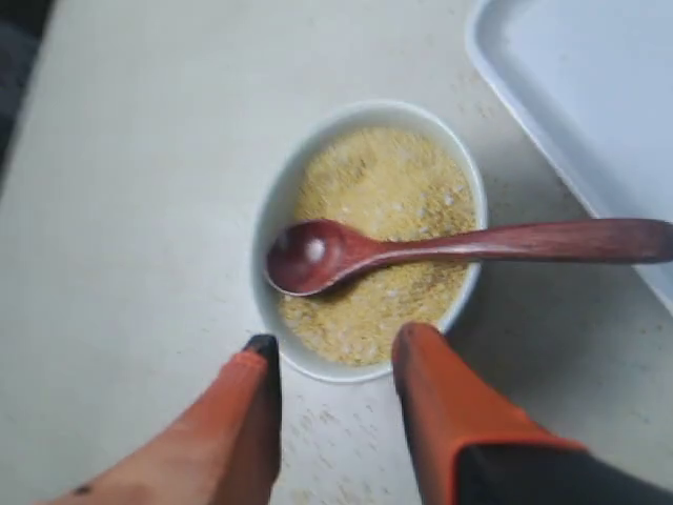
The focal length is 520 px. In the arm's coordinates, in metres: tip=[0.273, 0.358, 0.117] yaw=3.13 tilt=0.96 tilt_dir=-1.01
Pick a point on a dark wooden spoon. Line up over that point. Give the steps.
Dark wooden spoon: pixel (319, 253)
Spot straight below the gripper: (524, 413)
Gap right in the image ≈ -0.073 m
Gap up in the image ≈ 0.071 m
Image right, in the arm's axes = (cos(yaw), sin(yaw)) = (cos(3.13), sin(3.13)) = (-1.000, 0.012)
Image up, in the arm's axes = (-sin(yaw), cos(yaw)) = (-0.012, -1.000)
Move = gap right · image right + gap up · image up = -0.073 · (-1.000, 0.012) + 0.071 · (-0.012, -1.000) = (0.072, -0.072) m
Target = tip + move = (0.273, 0.358) + (0.072, -0.072) = (0.345, 0.286) m
Distance to move = √(0.072² + (-0.072)²) = 0.102 m
Lined up to begin with (within 0.02 m)? 0.102 ≥ 0.02, so no
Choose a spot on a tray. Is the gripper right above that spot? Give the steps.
Tray: pixel (580, 68)
Spot straight below the gripper: (524, 413)
Gap right in the image ≈ 0.048 m
Gap up in the image ≈ 0.150 m
Image right, in the arm's axes = (cos(yaw), sin(yaw)) = (cos(3.13), sin(3.13)) = (-1.000, 0.012)
Image up, in the arm's axes = (-sin(yaw), cos(yaw)) = (-0.012, -1.000)
Move = gap right · image right + gap up · image up = 0.048 · (-1.000, 0.012) + 0.150 · (-0.012, -1.000) = (-0.050, -0.149) m
Target = tip + move = (0.273, 0.358) + (-0.050, -0.149) = (0.223, 0.209) m
Distance to move = √((-0.050)² + (-0.149)²) = 0.157 m
Lined up (within 0.02 m)? 0.157 ≥ 0.02, so no
